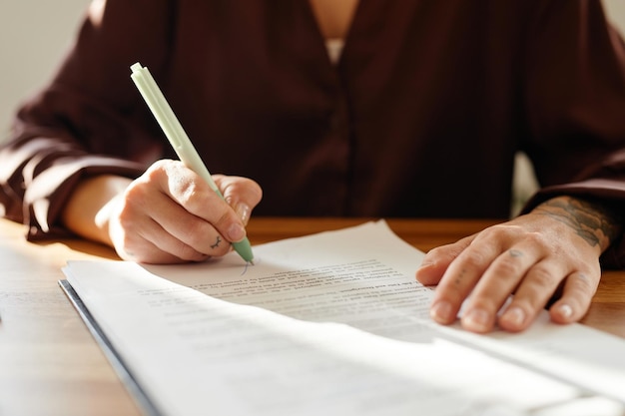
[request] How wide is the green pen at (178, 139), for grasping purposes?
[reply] 1.0 cm
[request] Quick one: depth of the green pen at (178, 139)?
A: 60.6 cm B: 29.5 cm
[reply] A
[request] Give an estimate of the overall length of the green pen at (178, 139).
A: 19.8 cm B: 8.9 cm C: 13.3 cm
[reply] C
